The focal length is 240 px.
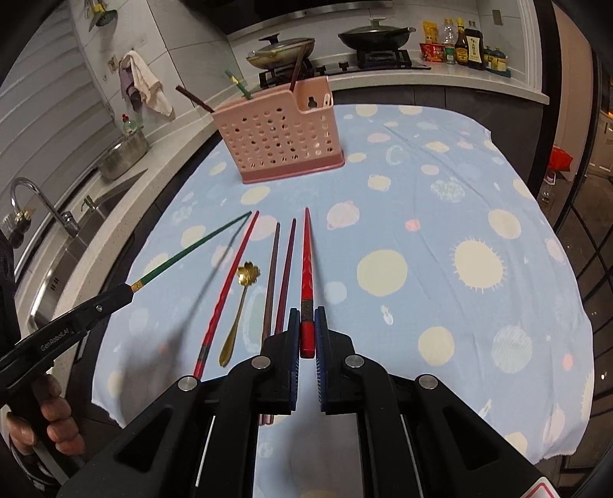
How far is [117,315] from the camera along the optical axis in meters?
0.29

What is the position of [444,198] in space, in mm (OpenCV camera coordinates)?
(179, -77, 266)

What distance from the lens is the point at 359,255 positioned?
0.25 m

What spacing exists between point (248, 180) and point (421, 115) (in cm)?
41.0

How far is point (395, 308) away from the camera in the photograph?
0.661ft

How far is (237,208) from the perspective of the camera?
0.36 metres

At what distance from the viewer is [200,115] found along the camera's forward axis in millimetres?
753

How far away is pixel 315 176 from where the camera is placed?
1.180 feet

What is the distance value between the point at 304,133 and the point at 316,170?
6.7 centimetres

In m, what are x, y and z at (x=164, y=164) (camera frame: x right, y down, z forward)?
(-0.360, -0.234, 0.486)

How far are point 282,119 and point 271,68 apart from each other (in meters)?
0.80

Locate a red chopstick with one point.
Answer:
[306,264]

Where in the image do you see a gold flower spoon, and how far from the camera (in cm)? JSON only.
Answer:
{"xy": [239, 306], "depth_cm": 24.5}

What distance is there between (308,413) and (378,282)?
0.14 m

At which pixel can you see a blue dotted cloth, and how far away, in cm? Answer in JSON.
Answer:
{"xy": [440, 230], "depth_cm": 23.9}

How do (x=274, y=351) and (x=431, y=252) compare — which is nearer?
(x=274, y=351)

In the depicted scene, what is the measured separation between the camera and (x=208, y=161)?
0.54 metres

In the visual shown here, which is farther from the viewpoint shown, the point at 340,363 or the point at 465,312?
the point at 465,312

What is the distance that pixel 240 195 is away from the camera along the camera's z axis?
381 millimetres
